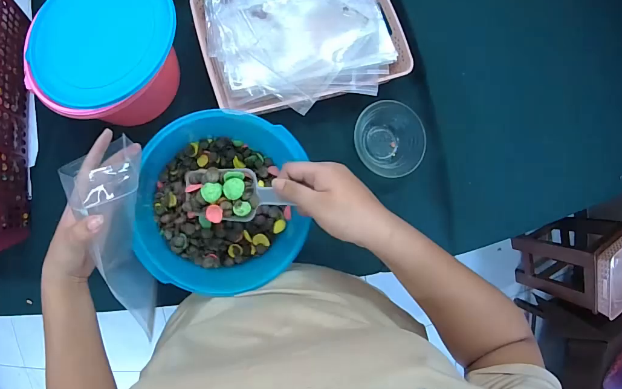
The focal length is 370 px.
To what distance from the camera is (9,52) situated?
421 millimetres

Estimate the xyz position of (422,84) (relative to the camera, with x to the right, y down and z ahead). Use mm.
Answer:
(204, -188, 616)

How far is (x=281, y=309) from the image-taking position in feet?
1.177

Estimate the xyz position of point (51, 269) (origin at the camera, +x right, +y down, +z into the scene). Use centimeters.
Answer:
(-25.9, 8.1, 30.4)

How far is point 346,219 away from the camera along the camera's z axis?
0.340 meters

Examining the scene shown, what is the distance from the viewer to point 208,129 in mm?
522

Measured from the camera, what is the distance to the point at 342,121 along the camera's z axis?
61.7cm

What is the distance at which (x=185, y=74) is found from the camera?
624 mm

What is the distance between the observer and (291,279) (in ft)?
1.398

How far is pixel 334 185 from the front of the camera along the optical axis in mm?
352

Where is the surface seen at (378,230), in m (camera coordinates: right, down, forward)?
(0.063, 0.033, 0.339)

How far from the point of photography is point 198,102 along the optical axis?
0.638 meters

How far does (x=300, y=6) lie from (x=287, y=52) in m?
0.095
